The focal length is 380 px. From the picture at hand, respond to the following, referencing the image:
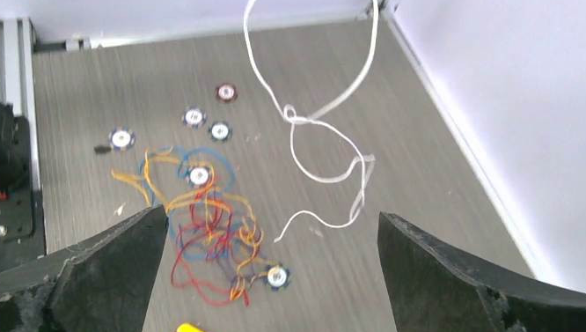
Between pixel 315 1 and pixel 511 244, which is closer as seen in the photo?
pixel 511 244

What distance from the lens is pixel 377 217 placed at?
0.621 m

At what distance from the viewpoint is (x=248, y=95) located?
26.92 inches

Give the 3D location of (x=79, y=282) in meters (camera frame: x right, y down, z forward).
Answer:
(-0.049, 0.027, 0.084)

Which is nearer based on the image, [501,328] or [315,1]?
[501,328]

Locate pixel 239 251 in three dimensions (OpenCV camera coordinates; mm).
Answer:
(-78, 124, 548)

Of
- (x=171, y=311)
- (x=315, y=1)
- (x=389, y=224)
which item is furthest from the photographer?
(x=315, y=1)

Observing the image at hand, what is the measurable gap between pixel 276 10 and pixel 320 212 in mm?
482

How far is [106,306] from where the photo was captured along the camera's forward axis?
0.097 metres

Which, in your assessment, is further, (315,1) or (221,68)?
(315,1)

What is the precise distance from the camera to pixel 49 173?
1.784 feet

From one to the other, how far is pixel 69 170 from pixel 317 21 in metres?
0.557

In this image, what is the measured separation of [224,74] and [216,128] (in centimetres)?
11.9

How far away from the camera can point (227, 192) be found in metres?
0.587

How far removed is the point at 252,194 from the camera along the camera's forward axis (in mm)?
595

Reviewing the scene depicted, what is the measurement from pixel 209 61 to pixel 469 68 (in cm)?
48.0

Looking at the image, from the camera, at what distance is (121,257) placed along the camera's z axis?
0.351ft

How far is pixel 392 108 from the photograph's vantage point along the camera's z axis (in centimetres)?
73.7

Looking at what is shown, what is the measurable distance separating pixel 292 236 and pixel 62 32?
0.581 m

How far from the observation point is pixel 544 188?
0.620 metres

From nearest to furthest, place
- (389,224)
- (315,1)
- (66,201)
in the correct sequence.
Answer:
1. (389,224)
2. (66,201)
3. (315,1)

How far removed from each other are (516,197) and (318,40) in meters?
0.472

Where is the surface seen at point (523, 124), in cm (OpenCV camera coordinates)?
(37.5, -6.7, 63.4)
